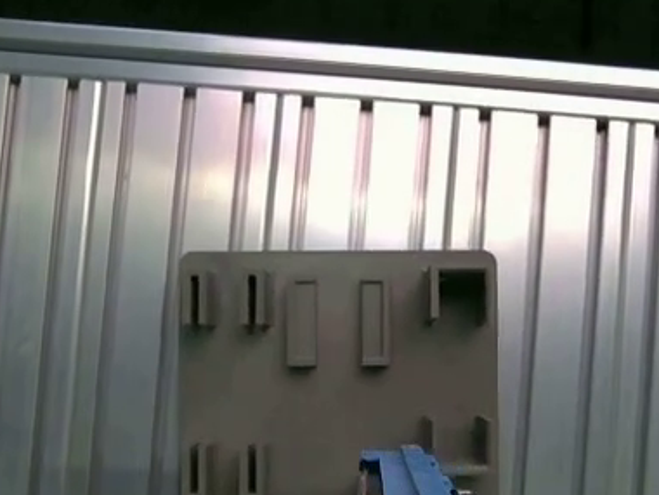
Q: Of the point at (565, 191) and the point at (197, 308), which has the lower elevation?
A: the point at (565, 191)
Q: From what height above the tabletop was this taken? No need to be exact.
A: approximately 45 cm
